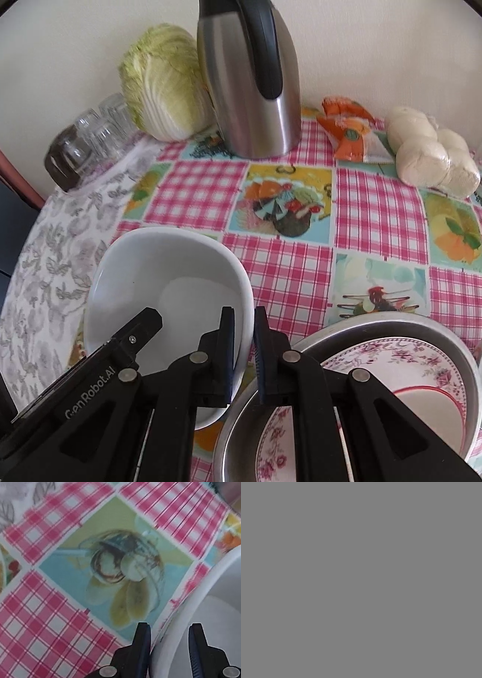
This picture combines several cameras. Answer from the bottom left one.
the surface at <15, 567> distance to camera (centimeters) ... 18.2
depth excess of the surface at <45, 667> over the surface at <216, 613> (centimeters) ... 2.3
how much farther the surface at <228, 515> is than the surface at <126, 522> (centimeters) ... 5.7
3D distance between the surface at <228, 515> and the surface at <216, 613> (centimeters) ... 20.6
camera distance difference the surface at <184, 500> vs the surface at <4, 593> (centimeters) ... 8.9
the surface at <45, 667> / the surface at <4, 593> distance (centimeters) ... 6.9
